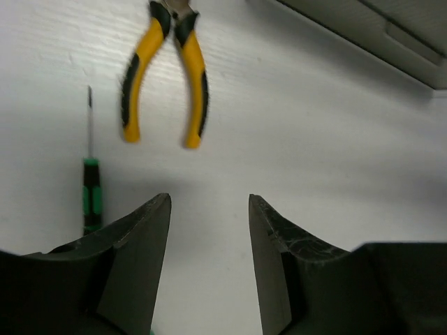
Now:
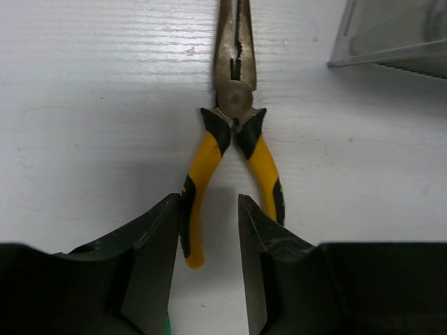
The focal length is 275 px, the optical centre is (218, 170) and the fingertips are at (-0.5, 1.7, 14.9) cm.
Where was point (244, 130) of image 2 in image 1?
[181, 25]
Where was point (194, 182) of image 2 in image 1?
[139, 57]
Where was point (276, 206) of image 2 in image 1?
[202, 91]
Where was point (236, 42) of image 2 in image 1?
out of view
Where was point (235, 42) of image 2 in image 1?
out of view
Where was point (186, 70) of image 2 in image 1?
out of view
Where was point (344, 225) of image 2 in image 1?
[253, 129]
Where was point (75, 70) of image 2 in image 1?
out of view
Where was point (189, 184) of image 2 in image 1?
[135, 59]
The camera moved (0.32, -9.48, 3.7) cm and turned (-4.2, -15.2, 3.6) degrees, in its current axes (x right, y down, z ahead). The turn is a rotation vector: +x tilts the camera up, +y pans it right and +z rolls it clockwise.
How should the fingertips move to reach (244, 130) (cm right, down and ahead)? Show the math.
In image 1: (181, 25)
Lens distortion: small
With the camera's turn undone = (181, 25) rotated by (4.2, 15.2, -3.6) degrees = (244, -1)
Disparity in y = -1 - 130 = -131 px
Pixels from centre = -1 - 170 = -171 px
Depth = (focal length * move down - pixels from centre * move ahead) / disparity = (275 * (-9.48) - (-171) * 3.7) / (-131) = (-2607 - (-632.7)) / (-131) = -1974.3 / (-131) = 15.1 cm
Right of the camera = (x - centre x) * depth / focal length = (244 - 218) * 15.1 / 275 = 1.4 cm
Down from the camera = (y - centre y) * depth / focal length = (130 - 170) * 15.1 / 275 = -2.2 cm
From the fingertips = (right, down, depth) - fingertips = (1.4, -2.2, 15.1) - (-0.5, 1.7, 14.9) = (1.9, -3.9, 0.2) cm
If I closed now, would that point be between the fingertips? no
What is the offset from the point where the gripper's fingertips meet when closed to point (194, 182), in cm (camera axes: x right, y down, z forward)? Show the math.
In image 1: (139, 57)
Lens distortion: small
With the camera's turn undone = (139, 57) rotated by (4.2, 15.2, -3.6) degrees = (205, 41)
Disparity in y = 41 - 182 = -141 px
Pixels from centre = 41 - 170 = -129 px
Depth = (focal length * move down - pixels from centre * move ahead) / disparity = (275 * (-9.48) - (-129) * 3.7) / (-141) = (-2607 - (-477.3)) / (-141) = -2129.7 / (-141) = 15.1 cm
Right of the camera = (x - centre x) * depth / focal length = (194 - 218) * 15.1 / 275 = -1.3 cm
Down from the camera = (y - centre y) * depth / focal length = (182 - 170) * 15.1 / 275 = 0.7 cm
From the fingertips = (right, down, depth) - fingertips = (-1.3, 0.7, 15.1) - (-0.5, 1.7, 14.9) = (-0.8, -1.0, 0.2) cm
If I closed now, would that point be between the fingertips? maybe
